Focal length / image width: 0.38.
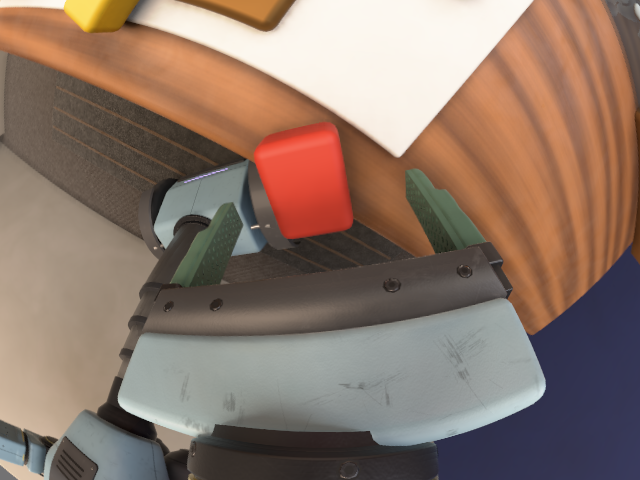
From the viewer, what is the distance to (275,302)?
63mm

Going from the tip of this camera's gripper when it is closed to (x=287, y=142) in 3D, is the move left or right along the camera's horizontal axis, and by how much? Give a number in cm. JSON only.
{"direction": "left", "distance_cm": 1.8}

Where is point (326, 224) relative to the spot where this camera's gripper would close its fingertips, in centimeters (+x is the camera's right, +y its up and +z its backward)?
(0.5, -1.6, -1.8)

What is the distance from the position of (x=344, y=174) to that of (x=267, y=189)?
0.05 metres

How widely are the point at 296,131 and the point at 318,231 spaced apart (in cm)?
7.1

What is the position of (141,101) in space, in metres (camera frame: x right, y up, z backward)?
(-0.147, 0.114, -0.138)

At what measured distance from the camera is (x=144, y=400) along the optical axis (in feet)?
0.14

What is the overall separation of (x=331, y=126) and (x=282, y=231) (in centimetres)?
8.1

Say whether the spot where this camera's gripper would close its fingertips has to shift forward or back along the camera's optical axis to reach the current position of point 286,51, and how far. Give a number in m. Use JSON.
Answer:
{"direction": "back", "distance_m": 0.030}

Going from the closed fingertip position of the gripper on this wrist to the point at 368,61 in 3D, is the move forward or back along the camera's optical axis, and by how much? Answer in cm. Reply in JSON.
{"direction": "back", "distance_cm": 2.6}

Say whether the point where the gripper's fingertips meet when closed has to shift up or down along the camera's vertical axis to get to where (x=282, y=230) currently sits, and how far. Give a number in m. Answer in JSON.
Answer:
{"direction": "down", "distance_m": 0.020}

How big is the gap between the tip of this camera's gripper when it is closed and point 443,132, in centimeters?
11.3

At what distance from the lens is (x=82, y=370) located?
0.55 metres

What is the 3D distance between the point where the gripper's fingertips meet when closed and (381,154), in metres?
0.07

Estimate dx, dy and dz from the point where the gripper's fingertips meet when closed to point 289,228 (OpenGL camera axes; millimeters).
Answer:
(-21, -18, -20)

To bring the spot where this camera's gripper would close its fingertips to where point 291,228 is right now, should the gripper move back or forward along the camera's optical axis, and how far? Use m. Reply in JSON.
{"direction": "forward", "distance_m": 0.020}

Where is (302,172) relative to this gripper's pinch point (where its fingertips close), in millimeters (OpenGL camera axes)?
(-10, 14, 7)

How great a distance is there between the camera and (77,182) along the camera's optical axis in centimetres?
89.4

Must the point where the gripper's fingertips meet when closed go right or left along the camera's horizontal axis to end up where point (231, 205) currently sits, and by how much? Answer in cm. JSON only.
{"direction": "left", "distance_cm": 5.6}

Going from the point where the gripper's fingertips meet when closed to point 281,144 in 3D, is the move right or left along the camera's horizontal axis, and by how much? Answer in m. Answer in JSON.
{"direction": "left", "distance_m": 0.022}
